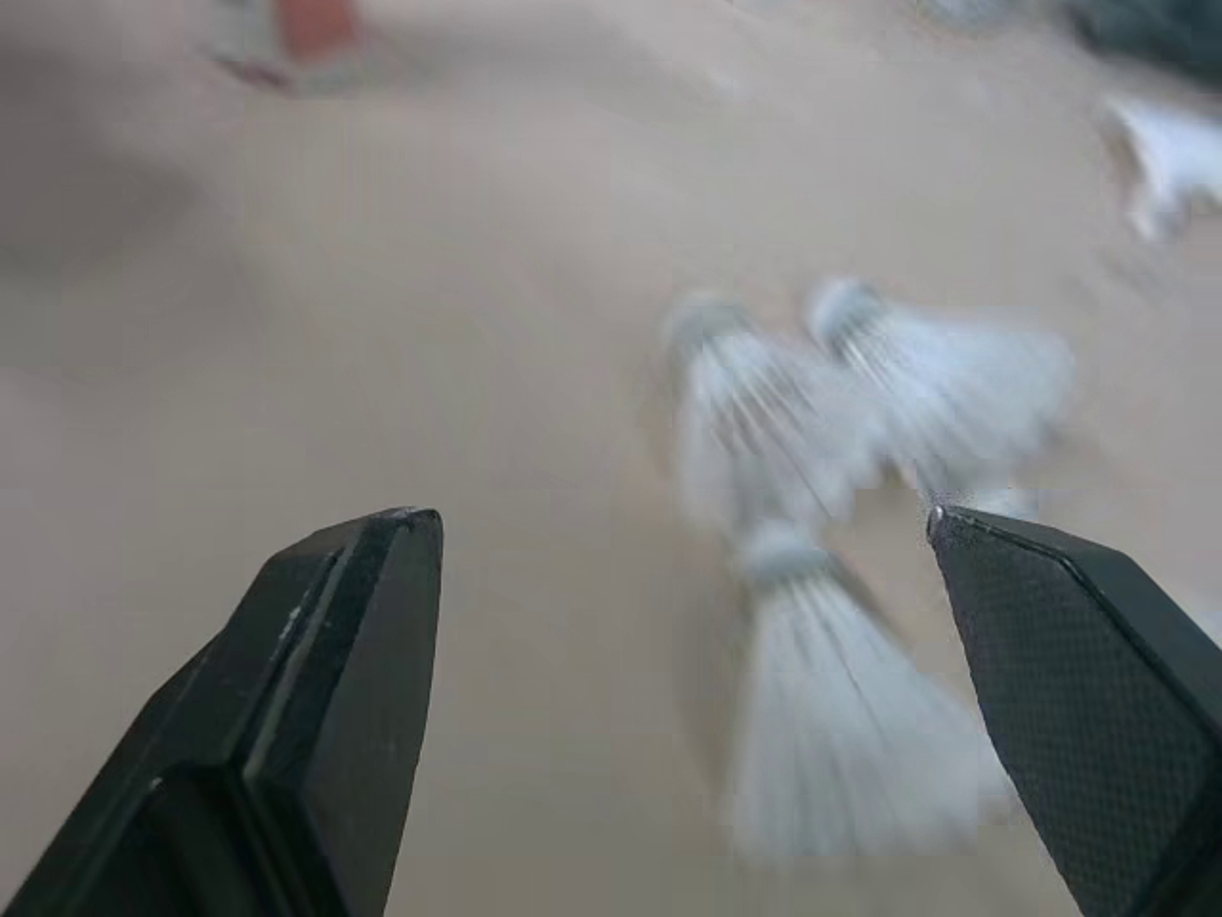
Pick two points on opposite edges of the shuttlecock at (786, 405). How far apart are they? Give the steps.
Actual size ≈ 6.2 cm
Edge pixels: (678, 414), (874, 399)
Apparent size = sqrt((874 - 678)^2 + (414 - 399)^2) = 197 px
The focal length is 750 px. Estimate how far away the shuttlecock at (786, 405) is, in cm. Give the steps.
Depth = focal length * actual size / apparent size = 750 * 6.2 / 197 = 23.6 cm
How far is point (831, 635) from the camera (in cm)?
19.1
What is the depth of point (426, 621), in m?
0.092
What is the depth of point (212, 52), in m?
0.321
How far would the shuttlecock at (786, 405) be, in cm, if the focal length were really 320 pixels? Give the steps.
Depth = focal length * actual size / apparent size = 320 * 6.2 / 197 = 10.1 cm
